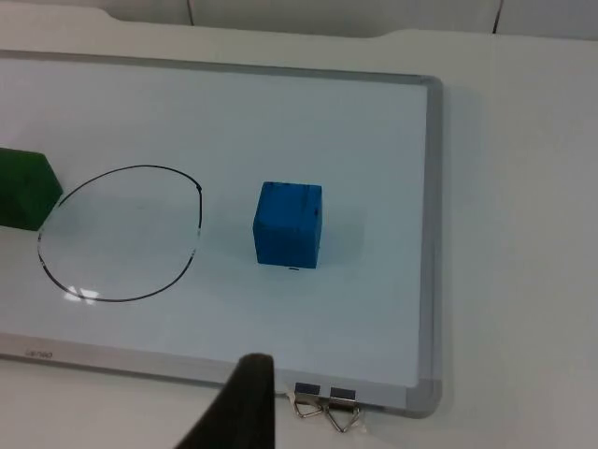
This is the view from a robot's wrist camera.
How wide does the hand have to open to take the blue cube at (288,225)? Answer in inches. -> 2.1in
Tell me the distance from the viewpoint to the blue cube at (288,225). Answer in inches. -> 17.1in
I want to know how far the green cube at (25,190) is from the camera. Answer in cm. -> 48.9cm
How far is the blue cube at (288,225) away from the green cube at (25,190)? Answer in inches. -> 9.1in
